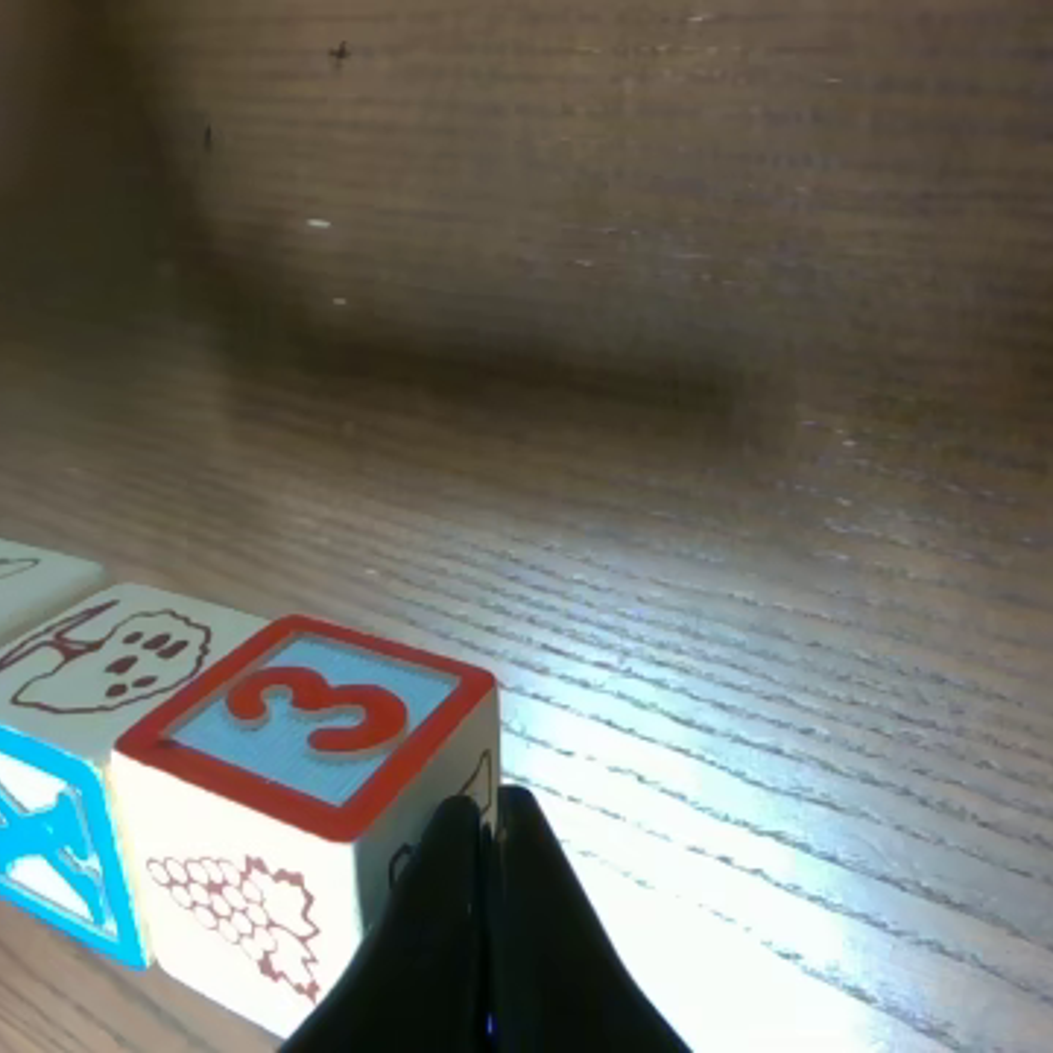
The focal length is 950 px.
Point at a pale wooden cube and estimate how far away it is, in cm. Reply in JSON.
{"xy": [288, 770], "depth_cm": 9.2}
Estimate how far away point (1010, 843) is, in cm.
15.5
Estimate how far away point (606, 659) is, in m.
0.183
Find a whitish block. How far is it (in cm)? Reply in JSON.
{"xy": [30, 715], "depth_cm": 10.3}
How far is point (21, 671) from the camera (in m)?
0.112
